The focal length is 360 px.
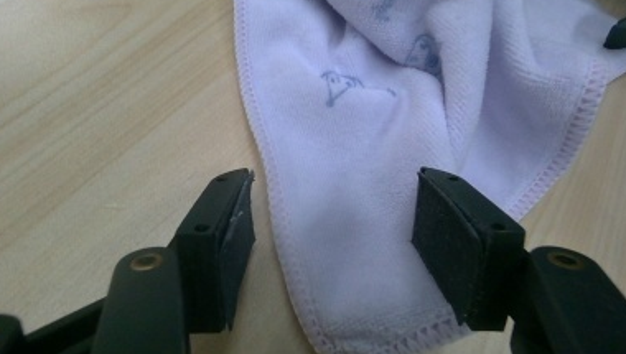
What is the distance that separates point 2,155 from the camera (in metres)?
0.10

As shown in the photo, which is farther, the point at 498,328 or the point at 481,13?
the point at 481,13

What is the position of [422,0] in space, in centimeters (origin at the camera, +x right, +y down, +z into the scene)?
(4.4, -7.2, 14.5)

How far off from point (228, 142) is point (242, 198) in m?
0.04

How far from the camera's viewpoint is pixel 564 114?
0.14 m

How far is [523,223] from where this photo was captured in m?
0.13

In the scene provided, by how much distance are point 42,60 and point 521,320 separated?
0.16 metres

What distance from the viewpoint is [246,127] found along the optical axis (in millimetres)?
122

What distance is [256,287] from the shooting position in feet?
0.33

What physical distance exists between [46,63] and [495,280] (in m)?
0.15

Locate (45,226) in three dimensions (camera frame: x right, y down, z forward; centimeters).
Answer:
(-7.6, 1.4, 9.8)

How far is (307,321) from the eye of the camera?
0.287 ft

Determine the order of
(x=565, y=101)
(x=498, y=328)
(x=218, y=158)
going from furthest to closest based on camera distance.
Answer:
(x=565, y=101) > (x=218, y=158) > (x=498, y=328)

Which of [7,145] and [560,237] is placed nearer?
[7,145]

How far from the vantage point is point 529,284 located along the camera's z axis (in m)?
0.07

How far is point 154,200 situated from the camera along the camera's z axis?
0.11 metres

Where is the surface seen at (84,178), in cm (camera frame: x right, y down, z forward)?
(-7.0, 0.1, 10.6)

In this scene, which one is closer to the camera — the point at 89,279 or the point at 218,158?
the point at 89,279

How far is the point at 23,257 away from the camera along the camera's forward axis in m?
0.09

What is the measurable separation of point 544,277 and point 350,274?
0.04 m

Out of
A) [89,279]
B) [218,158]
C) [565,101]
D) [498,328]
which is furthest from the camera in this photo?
[565,101]

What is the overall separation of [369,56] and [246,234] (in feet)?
0.34

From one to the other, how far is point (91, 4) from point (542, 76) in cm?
18.2
